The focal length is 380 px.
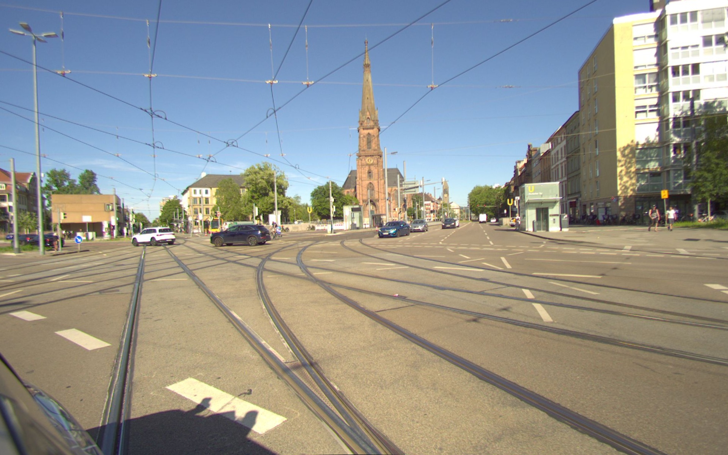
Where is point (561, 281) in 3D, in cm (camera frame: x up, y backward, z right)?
(-128, -901, 484)

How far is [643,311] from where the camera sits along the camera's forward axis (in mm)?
6078

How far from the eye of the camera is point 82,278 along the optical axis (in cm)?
1303

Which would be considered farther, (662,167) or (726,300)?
(662,167)

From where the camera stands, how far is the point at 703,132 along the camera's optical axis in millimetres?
39749

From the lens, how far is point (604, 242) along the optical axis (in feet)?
71.4

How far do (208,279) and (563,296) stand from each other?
972cm

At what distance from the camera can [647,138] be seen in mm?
42416

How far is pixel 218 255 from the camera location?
22182mm

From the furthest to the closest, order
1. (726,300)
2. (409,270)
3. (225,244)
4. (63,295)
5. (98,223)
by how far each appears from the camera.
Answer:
1. (98,223)
2. (225,244)
3. (409,270)
4. (63,295)
5. (726,300)

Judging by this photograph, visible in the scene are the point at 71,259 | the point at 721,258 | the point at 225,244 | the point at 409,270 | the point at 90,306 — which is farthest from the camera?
the point at 225,244

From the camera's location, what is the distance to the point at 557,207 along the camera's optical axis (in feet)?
110

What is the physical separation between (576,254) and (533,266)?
5156mm

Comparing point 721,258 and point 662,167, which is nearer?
point 721,258

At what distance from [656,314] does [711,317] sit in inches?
24.9

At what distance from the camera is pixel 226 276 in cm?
1199

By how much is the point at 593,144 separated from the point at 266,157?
47.9 m

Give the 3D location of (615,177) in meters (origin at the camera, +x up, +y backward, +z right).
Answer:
(5.46, -43.61, 29.62)

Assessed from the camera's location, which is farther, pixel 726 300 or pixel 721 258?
pixel 721 258

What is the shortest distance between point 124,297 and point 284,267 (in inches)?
233

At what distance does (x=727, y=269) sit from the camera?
10.3 m

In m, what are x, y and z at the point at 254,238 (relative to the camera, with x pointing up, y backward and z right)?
(-0.88, -28.11, -7.74)

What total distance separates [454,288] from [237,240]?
22758 mm
